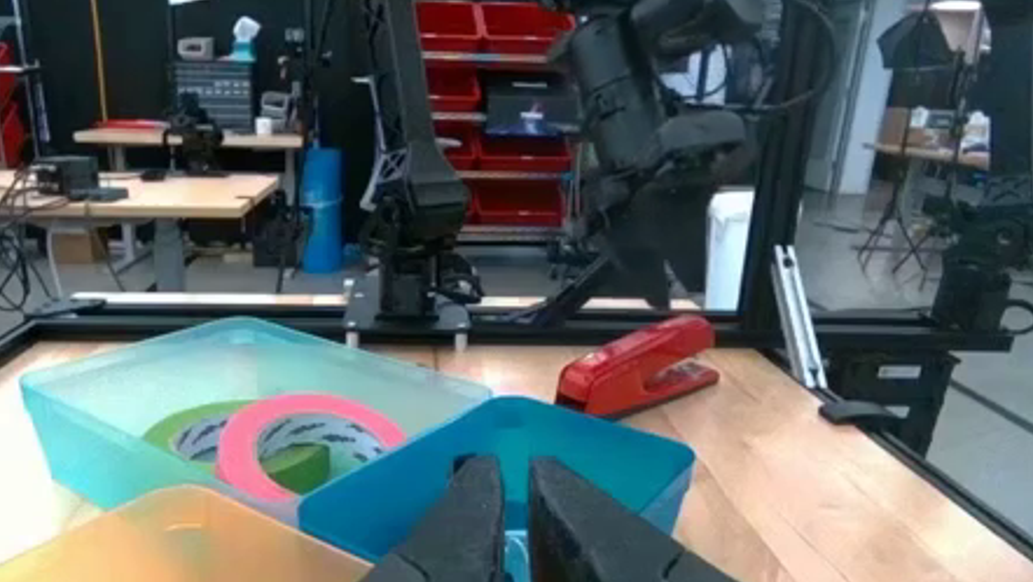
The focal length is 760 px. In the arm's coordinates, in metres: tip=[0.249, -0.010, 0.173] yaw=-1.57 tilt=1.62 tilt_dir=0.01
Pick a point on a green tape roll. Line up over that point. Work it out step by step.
Green tape roll: at (188, 431)
Spot straight below the gripper: below the picture
Offset right in the picture: about -0.183 m
Offset up in the picture: about 0.370 m
Picture right, in the arm's axes = (cos(yaw), sin(yaw)) = (cos(-1.57), sin(-1.57)) = (0.001, -1.000)
Picture up, in the arm's axes = (-sin(yaw), cos(yaw)) = (1.000, 0.001)
Move = offset right * picture right + offset up * picture up = -0.183 * (0.001, -1.000) + 0.370 * (1.000, 0.001) = (0.370, 0.183) m
Target = tip + move = (0.249, -0.010) + (0.370, 0.183) = (0.619, 0.173) m
Length of the move = sqrt(0.370^2 + 0.183^2) = 0.413 m
Lined up to begin with (within 0.02 m)? 0.413 >= 0.02, so no
